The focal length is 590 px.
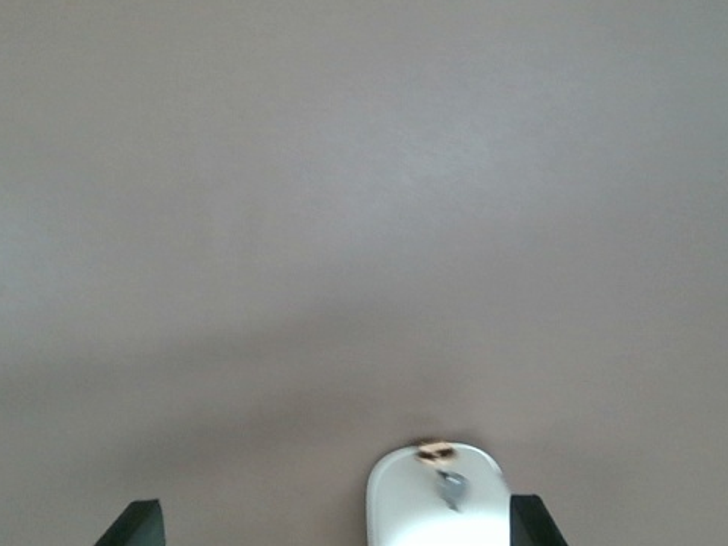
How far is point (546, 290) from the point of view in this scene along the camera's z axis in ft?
1.96

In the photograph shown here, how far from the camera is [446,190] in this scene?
1.929ft

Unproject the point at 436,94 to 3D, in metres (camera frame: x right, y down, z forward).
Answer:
(0.071, -0.175, 0.580)

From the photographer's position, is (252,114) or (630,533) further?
(630,533)

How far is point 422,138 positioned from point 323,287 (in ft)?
0.58

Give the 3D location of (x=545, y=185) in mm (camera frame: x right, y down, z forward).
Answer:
(182, -87, 588)

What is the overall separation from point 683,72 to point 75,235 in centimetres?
62.7

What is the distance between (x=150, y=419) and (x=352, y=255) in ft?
0.88

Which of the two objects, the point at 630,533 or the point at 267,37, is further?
the point at 630,533

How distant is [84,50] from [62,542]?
0.51m

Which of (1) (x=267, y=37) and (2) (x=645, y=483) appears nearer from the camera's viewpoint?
(1) (x=267, y=37)

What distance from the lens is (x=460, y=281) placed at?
1.954 ft

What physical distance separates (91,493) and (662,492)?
0.61 metres

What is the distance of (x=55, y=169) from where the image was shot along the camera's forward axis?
584mm

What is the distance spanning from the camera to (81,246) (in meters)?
0.59

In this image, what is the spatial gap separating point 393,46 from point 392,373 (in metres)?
0.33

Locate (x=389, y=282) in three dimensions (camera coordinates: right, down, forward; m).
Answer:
(0.026, 0.010, 0.595)

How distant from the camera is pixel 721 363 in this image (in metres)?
0.60

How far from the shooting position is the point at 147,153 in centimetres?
58.3

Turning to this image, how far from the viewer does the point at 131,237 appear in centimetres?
59.0

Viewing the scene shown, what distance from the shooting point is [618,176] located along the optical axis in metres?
0.59
